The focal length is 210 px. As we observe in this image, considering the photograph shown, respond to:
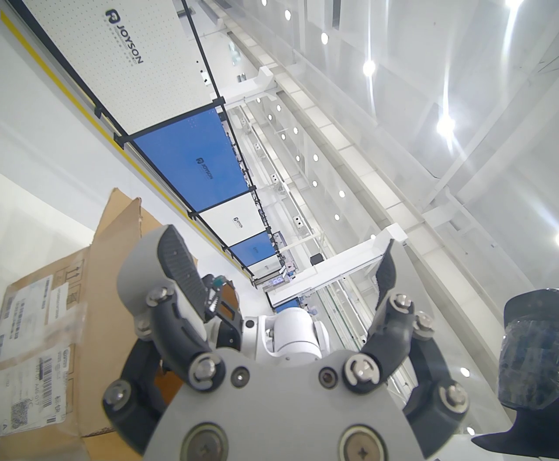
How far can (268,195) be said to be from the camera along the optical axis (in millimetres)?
7856

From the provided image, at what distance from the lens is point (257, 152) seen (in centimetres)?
814.2

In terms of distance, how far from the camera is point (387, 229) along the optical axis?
5.532 m

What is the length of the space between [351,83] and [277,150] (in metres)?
3.771

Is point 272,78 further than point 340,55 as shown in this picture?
Yes

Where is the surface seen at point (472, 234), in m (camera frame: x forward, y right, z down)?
(4.448, 4.153, 0.094)

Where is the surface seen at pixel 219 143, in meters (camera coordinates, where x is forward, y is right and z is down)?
(2.524, -0.807, -1.068)

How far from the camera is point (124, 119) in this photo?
194.6 cm

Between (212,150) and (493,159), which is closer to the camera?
(212,150)

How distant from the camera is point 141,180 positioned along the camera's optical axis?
2206mm

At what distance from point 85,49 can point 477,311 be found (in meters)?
7.370

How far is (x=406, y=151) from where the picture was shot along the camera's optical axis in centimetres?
499.6

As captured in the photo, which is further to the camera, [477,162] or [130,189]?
[477,162]

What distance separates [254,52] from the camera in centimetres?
788.8

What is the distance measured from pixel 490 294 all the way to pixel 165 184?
695.6 cm

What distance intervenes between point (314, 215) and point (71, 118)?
722.2cm

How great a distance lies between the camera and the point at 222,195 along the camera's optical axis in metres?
3.266
